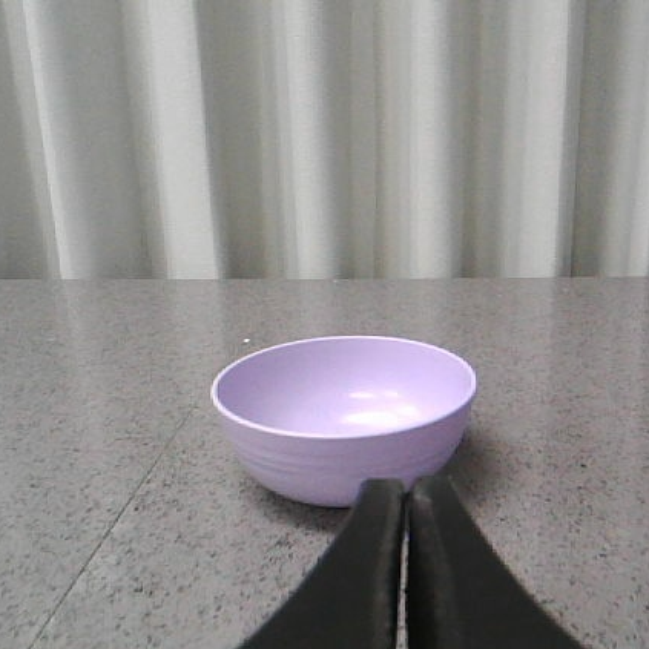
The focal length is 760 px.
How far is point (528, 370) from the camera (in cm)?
54.9
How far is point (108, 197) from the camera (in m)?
0.82
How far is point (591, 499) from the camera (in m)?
0.38
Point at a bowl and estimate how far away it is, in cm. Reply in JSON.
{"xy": [326, 415], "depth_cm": 43.3}
